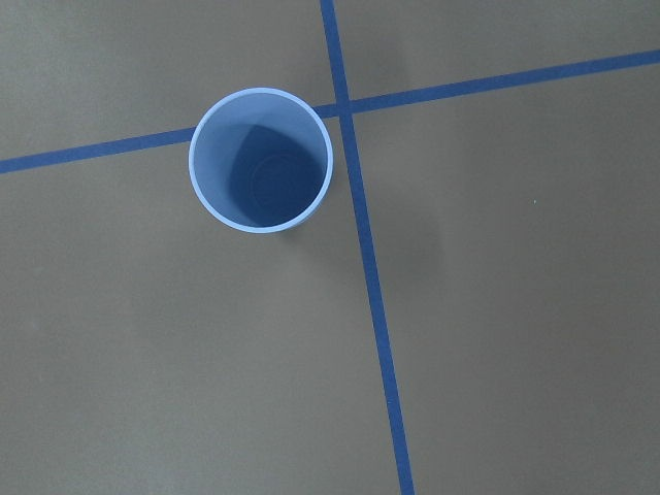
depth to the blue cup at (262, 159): 0.358 m
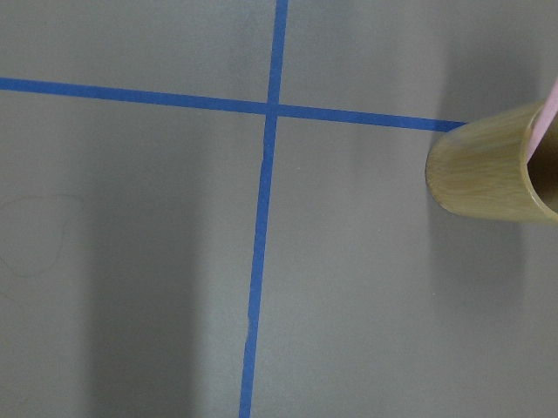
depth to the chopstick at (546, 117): 0.226 m
